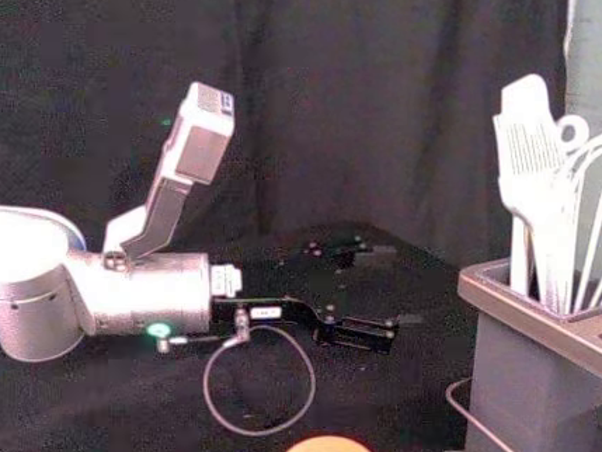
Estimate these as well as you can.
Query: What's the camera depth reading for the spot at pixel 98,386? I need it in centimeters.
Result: 48.3
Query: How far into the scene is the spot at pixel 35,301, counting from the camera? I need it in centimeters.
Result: 34.4
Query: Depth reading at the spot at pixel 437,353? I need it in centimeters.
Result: 52.2
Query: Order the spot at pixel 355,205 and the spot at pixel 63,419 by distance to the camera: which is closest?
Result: spot at pixel 63,419
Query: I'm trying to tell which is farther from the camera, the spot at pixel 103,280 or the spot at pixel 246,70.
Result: spot at pixel 246,70
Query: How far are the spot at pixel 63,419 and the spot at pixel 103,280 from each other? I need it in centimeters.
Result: 16.5
